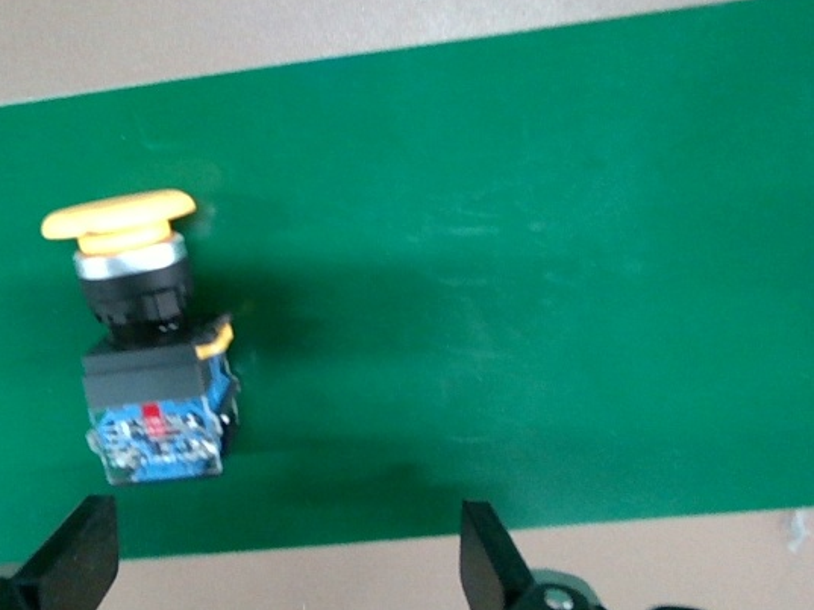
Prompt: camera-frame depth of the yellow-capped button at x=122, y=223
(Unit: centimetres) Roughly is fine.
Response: 15

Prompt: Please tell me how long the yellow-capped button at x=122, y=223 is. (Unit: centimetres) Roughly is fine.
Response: 4

